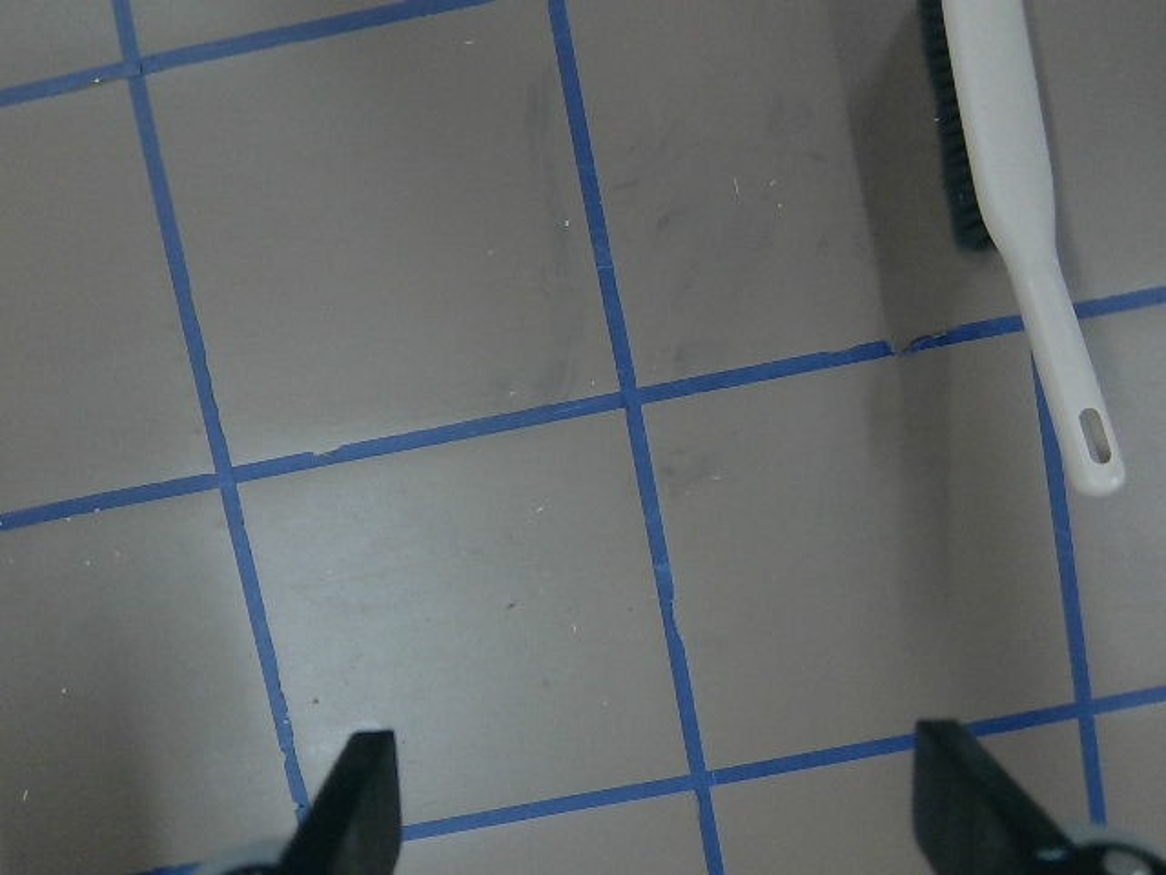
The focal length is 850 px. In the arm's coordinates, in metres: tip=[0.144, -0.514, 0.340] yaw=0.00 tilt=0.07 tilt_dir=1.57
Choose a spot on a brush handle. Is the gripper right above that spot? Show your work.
Brush handle: at (1079, 414)
Spot straight below the gripper: (613, 518)
Offset right in the picture ≈ 0.229 m
Offset up in the picture ≈ 0.055 m
Picture right, in the arm's axes = (cos(yaw), sin(yaw)) = (cos(0.00), sin(0.00)) = (1.000, 0.000)
Picture up, in the arm's axes = (-sin(yaw), cos(yaw)) = (0.000, 1.000)
Move = offset right × picture right + offset up × picture up = 0.229 × (1.000, 0.000) + 0.055 × (0.000, 1.000) = (0.229, 0.055) m
Goal = tip + move = (0.144, -0.514) + (0.229, 0.055) = (0.373, -0.459) m
Length of the move = √(0.229² + 0.055²) = 0.236 m
Lined up (within 0.02 m)? 0.236 ≥ 0.02, so no
